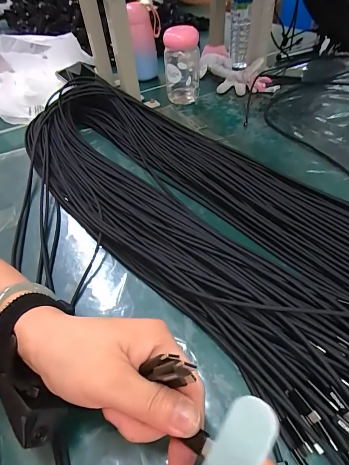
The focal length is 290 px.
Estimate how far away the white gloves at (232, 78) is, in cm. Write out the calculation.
Opposite edges: (199, 77), (279, 86)
True span ~ 20.0 cm
Span in pixels = sqrt((279 - 199)**2 + (86 - 77)**2) = 81 px
Distance from the camera = focal length * true span / span in pixels = 290 * 20.0 / 81 = 71.6 cm
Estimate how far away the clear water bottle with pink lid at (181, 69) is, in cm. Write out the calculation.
Opposite edges: (180, 25), (184, 105)
True span ~ 16.6 cm
Span in pixels = sqrt((184 - 180)**2 + (105 - 25)**2) = 80 px
Distance from the camera = focal length * true span / span in pixels = 290 * 16.6 / 80 = 60.2 cm
